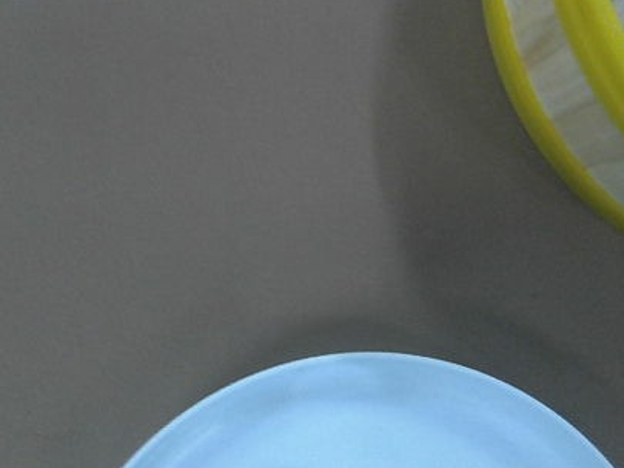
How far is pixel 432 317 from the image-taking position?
0.239 m

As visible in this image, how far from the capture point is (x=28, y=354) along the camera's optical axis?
0.769 ft

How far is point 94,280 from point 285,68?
0.313ft

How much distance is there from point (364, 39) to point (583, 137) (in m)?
0.079

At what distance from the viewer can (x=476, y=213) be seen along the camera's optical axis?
0.792 ft

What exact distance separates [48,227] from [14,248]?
1.3cm

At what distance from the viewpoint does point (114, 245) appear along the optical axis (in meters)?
0.237

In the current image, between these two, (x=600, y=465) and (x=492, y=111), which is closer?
(x=600, y=465)

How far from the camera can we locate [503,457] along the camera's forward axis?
0.231 metres

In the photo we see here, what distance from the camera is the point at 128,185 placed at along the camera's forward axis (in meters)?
0.238

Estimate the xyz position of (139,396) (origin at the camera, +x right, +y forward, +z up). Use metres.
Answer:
(-0.056, 0.235, -0.053)

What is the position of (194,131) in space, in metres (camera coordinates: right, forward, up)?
(-0.039, 0.239, 0.035)

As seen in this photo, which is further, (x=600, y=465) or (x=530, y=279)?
(x=530, y=279)

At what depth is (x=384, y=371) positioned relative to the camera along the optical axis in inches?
8.70

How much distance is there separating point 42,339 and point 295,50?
0.127 meters

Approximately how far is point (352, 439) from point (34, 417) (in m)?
0.103

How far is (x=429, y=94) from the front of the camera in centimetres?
24.2

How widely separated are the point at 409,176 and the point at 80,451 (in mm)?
140

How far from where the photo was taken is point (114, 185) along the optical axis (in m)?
0.237

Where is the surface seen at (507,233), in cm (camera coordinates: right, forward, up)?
(6.6, 24.2, 0.0)
